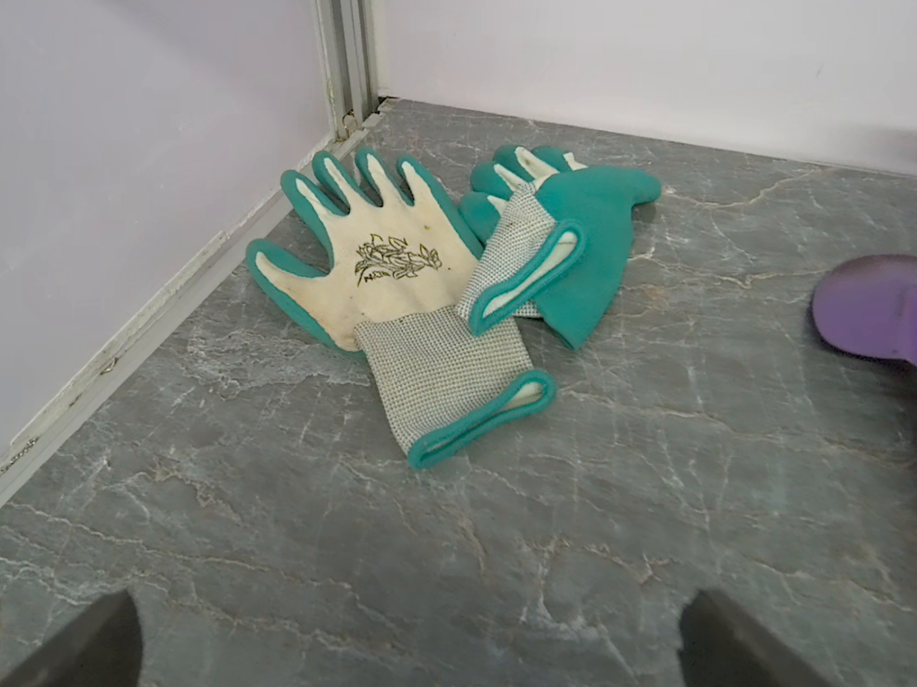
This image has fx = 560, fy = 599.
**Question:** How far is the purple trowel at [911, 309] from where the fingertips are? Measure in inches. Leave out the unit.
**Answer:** 10.1

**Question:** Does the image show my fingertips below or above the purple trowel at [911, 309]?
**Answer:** below

